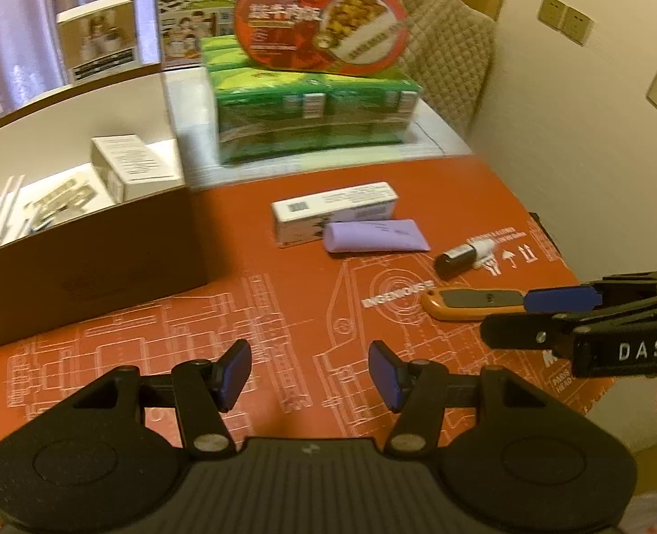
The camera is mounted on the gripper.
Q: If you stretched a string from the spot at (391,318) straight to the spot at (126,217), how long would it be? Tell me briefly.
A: I get 232 millimetres.
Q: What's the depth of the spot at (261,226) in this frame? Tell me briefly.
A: The spot at (261,226) sits about 339 millimetres away.
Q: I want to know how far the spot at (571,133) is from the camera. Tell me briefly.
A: About 677 millimetres.
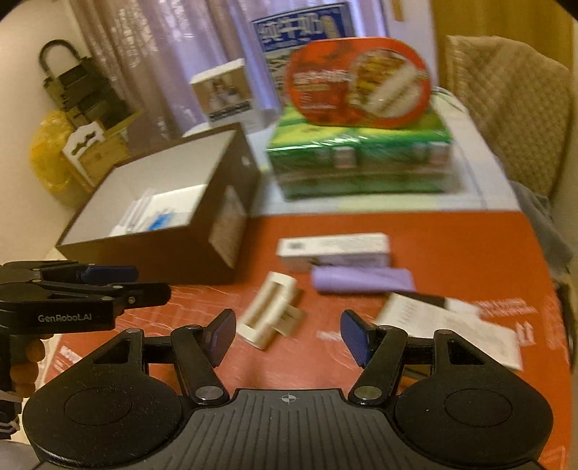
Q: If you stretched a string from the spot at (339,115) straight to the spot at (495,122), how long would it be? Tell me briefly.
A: I get 518 millimetres.
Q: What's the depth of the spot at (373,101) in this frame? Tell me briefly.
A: The spot at (373,101) sits about 311 millimetres away.
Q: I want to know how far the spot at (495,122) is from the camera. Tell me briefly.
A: About 497 millimetres.
